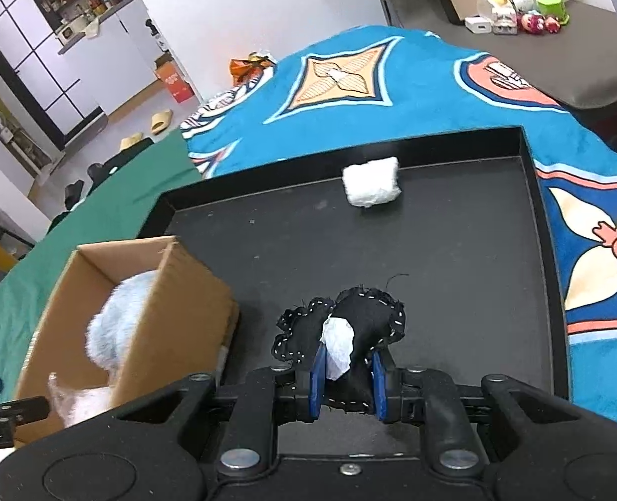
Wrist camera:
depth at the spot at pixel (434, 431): 63 mm
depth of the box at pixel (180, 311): 238 mm
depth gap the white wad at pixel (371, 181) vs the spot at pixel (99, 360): 63 mm
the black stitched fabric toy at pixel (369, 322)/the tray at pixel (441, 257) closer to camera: The black stitched fabric toy
